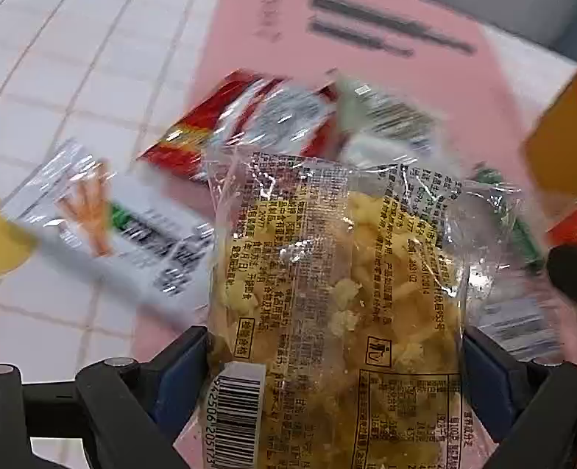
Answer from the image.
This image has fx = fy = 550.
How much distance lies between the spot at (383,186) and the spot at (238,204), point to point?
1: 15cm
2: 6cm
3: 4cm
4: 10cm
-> 3
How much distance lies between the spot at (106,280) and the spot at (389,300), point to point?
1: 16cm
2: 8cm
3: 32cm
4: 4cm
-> 1
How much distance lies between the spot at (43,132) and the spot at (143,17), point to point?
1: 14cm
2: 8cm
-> 1
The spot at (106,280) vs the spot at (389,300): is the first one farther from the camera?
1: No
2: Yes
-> 2
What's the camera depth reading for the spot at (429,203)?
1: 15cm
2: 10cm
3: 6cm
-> 1
